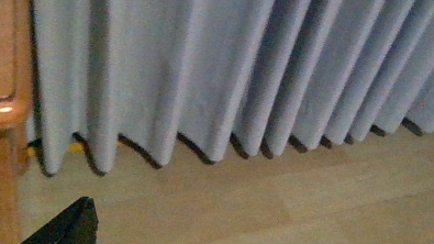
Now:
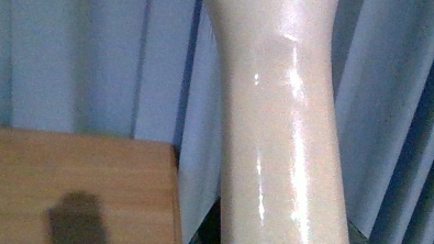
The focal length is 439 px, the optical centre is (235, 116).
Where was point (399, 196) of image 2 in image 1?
out of view
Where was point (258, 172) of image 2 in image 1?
out of view
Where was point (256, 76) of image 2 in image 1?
out of view
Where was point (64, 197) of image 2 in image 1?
out of view
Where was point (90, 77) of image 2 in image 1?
out of view
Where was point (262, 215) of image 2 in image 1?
out of view
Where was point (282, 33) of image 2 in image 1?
out of view
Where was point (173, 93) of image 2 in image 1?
out of view
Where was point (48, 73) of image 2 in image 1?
out of view
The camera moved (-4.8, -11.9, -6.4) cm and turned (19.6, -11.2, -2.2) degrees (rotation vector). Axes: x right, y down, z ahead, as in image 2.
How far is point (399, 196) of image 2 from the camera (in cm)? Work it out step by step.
Match in image 1: out of view, so can't triangulate
Depth ~ 82.1 cm
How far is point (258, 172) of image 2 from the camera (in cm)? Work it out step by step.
Match in image 1: out of view, so can't triangulate
Depth ~ 7.5 cm
